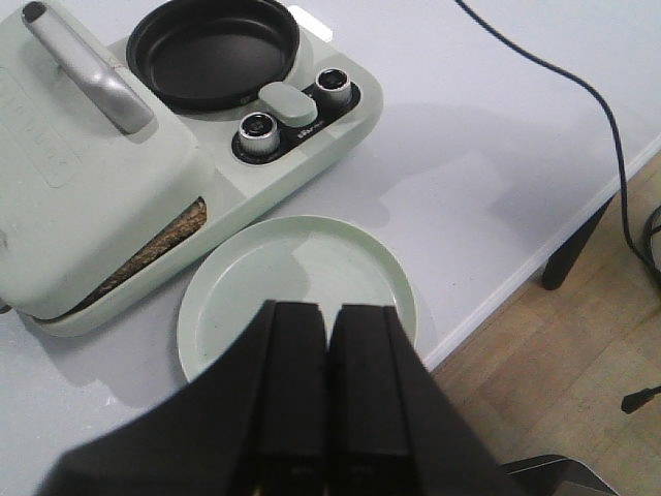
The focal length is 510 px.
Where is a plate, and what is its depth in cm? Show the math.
Location: (311, 258)
Edges: (181, 308), (402, 269)
Size in pixels = √((402 - 181)² + (308 - 269)²) = 224 px
Physical size ≈ 17.7 cm
Depth = focal length · physical size / size in pixels = 510 · 17.7 / 224 = 40.3 cm
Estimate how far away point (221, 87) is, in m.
0.483
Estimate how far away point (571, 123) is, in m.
0.516
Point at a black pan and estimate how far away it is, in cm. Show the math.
Location: (205, 54)
Edges: (127, 55), (294, 55)
Size in pixels = 294 - 127 = 167 px
Physical size ≈ 15.8 cm
Depth = focal length · physical size / size in pixels = 510 · 15.8 / 167 = 48.3 cm
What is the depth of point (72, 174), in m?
0.346
